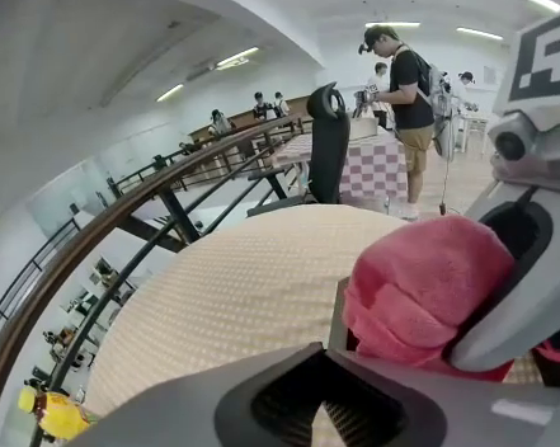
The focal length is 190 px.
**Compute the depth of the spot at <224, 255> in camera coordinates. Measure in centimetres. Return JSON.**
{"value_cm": 61.1}

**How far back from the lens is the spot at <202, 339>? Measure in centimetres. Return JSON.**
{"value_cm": 37.7}

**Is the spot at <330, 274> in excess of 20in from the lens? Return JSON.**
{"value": false}

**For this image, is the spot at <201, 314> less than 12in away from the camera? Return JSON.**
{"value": false}

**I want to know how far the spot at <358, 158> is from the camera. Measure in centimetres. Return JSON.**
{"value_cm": 150.6}

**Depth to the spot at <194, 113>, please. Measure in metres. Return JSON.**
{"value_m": 6.654}

